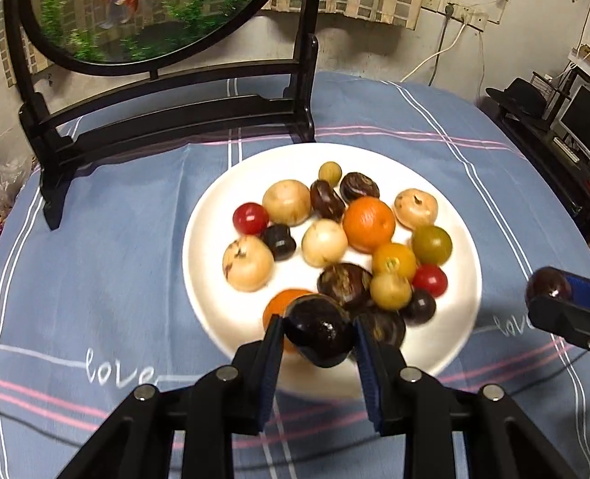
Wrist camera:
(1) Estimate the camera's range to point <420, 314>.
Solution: 187 millimeters
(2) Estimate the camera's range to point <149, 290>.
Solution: 212 millimeters
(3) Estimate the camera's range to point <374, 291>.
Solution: 182 millimeters
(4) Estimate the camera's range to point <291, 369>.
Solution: 172 millimeters
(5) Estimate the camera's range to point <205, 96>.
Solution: 407 millimeters
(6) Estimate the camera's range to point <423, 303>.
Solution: 187 millimeters
